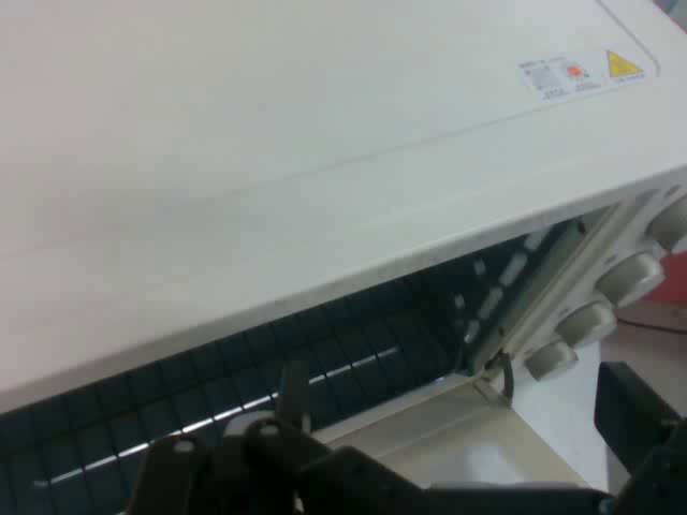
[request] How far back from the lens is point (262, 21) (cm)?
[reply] 32.2 cm
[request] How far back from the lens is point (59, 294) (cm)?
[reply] 23.7 cm
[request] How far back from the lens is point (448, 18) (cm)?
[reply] 34.5 cm
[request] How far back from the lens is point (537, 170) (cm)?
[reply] 30.3 cm
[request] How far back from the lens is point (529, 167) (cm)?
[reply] 30.2 cm
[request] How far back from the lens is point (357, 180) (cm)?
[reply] 28.3 cm
